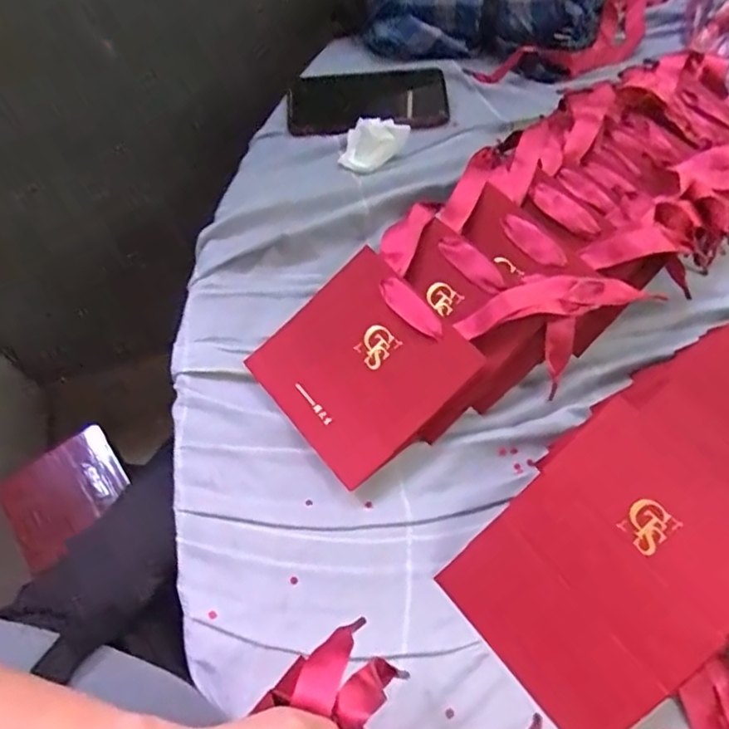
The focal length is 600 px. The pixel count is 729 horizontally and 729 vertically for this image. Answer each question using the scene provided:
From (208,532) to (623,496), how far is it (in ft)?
0.96

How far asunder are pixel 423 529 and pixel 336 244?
255mm

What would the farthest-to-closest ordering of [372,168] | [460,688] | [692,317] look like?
[372,168] → [692,317] → [460,688]

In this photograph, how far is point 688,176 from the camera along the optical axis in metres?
0.47

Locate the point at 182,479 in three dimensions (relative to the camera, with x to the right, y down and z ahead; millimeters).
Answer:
(-140, 88, 462)

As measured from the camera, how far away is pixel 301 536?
17.40 inches

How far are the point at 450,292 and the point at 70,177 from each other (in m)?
0.28

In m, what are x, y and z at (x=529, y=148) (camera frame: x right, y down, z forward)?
(0.136, -0.179, 0.497)

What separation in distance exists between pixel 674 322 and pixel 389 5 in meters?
0.43

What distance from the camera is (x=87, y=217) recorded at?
468 millimetres

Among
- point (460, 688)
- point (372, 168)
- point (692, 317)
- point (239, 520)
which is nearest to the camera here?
point (460, 688)

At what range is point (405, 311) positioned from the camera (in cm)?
46.4

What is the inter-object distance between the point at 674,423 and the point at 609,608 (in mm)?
131

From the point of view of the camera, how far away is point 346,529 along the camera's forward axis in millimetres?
443

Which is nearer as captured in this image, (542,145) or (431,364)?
(431,364)

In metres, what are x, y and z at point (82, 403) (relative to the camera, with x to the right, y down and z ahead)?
(-0.364, 0.051, 0.776)

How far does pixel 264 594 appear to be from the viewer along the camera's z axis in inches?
16.73

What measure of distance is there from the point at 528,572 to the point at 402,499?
102 millimetres

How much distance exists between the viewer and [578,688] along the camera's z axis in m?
0.38

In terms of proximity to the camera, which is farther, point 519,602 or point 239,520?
point 239,520

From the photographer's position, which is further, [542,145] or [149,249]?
[149,249]

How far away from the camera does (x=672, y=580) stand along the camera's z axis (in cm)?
37.2

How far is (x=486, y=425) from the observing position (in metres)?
0.47
